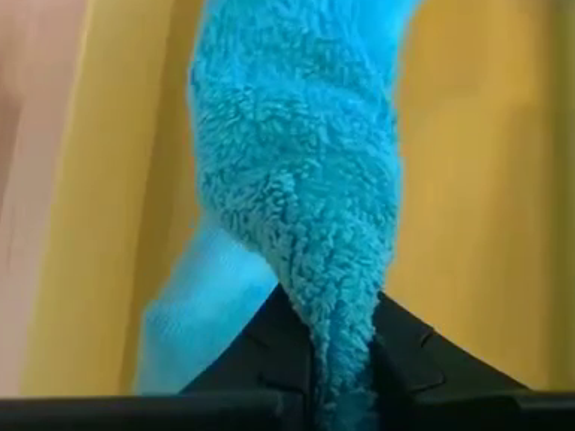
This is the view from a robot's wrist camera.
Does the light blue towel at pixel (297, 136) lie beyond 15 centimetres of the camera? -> No
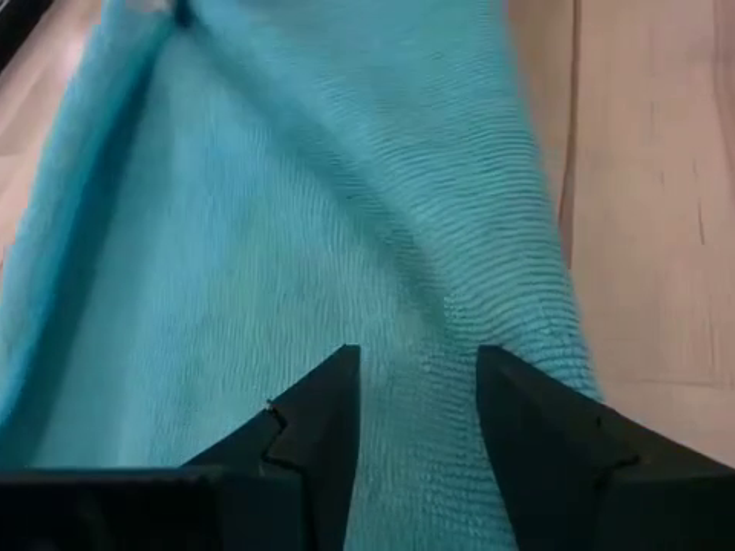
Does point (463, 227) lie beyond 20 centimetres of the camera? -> No
